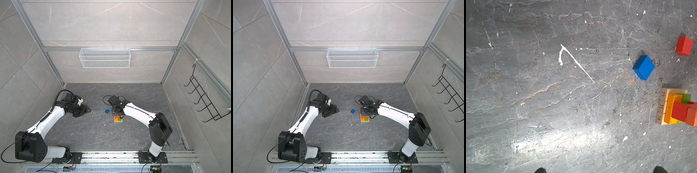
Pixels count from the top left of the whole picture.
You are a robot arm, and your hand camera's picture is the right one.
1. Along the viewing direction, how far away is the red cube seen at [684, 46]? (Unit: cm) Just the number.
28.3
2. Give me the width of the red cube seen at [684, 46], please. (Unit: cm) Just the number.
3.4
